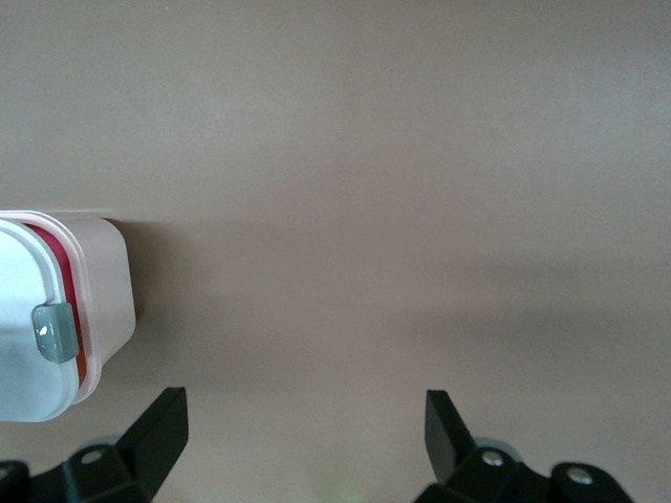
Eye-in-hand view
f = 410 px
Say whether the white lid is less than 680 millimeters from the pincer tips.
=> Yes.
